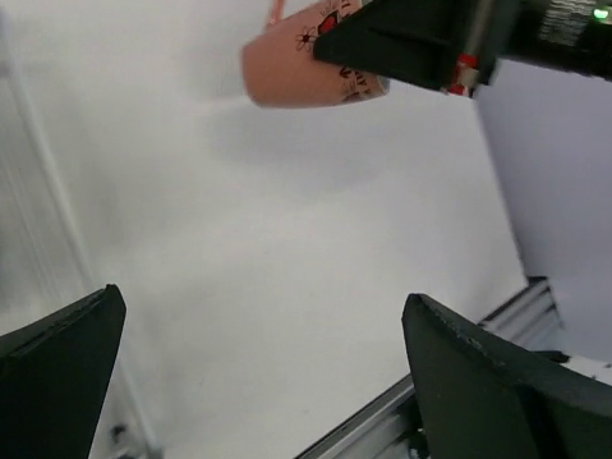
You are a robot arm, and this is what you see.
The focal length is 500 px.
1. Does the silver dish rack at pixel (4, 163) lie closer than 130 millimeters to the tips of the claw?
no
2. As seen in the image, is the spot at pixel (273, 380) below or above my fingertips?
below
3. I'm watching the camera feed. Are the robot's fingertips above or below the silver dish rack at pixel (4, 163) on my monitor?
below
